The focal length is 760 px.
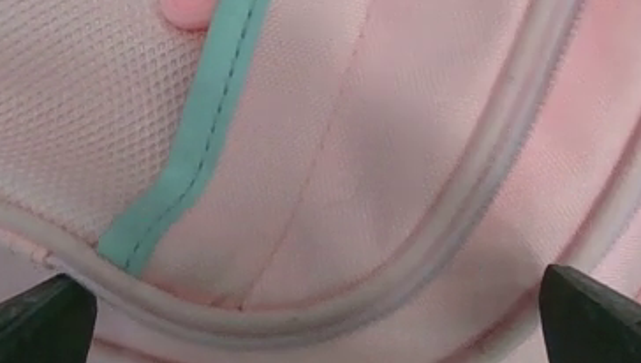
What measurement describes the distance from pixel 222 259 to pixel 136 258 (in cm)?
1.6

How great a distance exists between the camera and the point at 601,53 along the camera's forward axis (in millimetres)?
141

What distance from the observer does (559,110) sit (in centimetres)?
14.1

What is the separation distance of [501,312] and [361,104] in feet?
0.164

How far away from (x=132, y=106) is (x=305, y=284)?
0.046 m

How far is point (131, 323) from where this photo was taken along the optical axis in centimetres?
15.0

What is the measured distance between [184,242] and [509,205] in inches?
2.40

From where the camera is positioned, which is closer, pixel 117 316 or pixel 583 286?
pixel 583 286

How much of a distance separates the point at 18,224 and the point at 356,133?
66 millimetres

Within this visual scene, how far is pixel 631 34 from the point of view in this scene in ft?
0.459

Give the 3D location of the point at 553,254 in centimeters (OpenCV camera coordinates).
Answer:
(4.5, 1.4, 14.5)

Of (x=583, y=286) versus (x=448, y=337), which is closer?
(x=583, y=286)

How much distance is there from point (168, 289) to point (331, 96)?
0.048 m

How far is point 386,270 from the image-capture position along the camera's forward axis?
0.450 feet

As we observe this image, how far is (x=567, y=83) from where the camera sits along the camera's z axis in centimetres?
14.1

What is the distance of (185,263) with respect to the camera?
0.142m

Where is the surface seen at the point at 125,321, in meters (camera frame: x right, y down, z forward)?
(-0.039, 0.028, 0.150)

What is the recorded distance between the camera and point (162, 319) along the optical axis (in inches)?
5.71

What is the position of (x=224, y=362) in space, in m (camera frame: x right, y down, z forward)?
(-0.019, 0.037, 0.153)

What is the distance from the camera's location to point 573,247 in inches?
5.67
